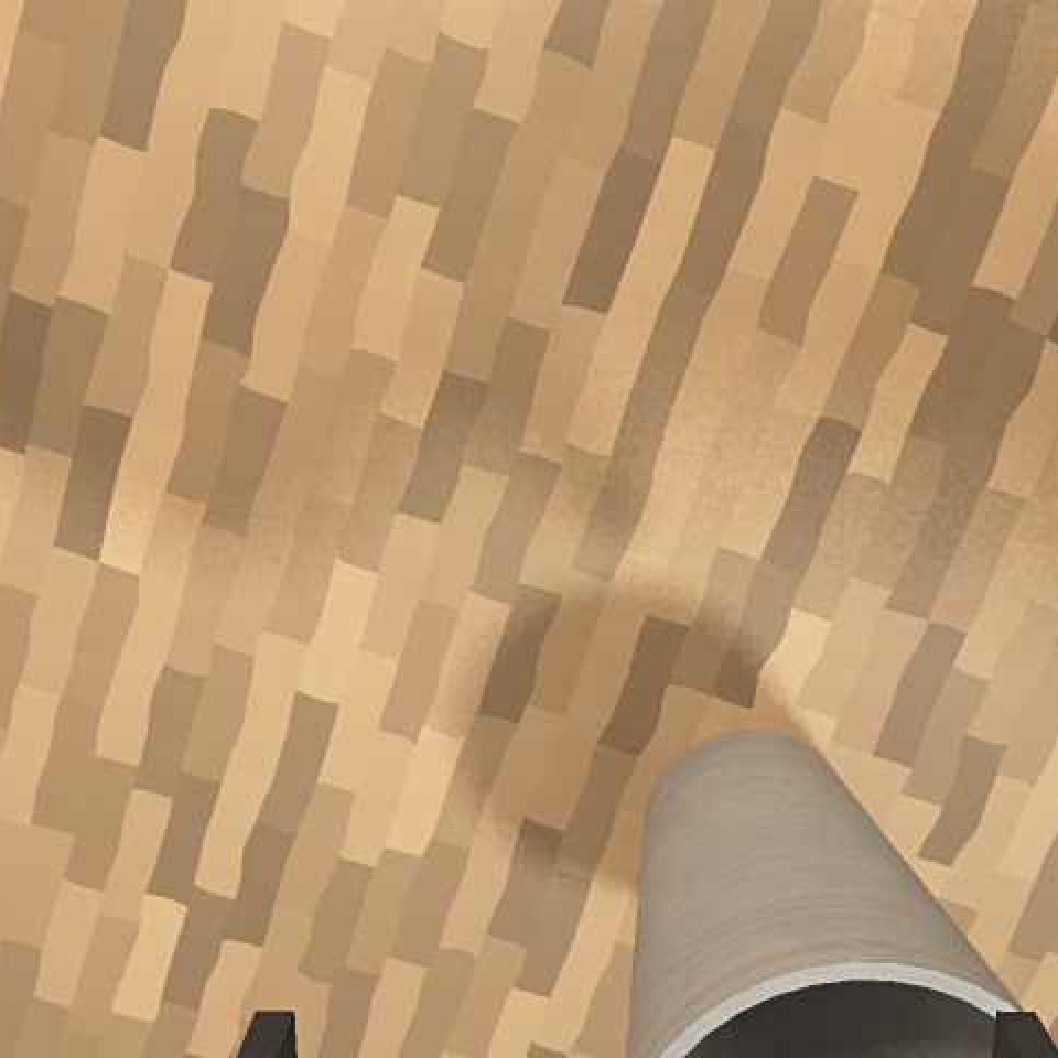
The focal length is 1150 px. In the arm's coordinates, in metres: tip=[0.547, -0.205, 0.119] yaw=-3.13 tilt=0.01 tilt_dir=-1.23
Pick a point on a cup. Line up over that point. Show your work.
Cup: pixel (792, 915)
Spot straight below the gripper: (609, 658)
Offset right in the picture ≈ 0.028 m
Offset up in the picture ≈ -0.009 m
Picture right, in the arm's axes = (cos(yaw), sin(yaw)) = (cos(-3.13), sin(-3.13)) = (-1.000, -0.012)
Picture up, in the arm's axes = (-sin(yaw), cos(yaw)) = (0.012, -1.000)
Move = offset right · picture right + offset up · picture up = 0.028 · (-1.000, -0.012) + (-0.009) · (0.012, -1.000) = (-0.028, 0.009) m
New position = tip + move = (0.547, -0.205) + (-0.028, 0.009) = (0.519, -0.196) m
Length of the move = √((-0.028)² + 0.009²) = 0.029 m
Lined up already (within 0.02 m)? 0.029 ≥ 0.02, so no
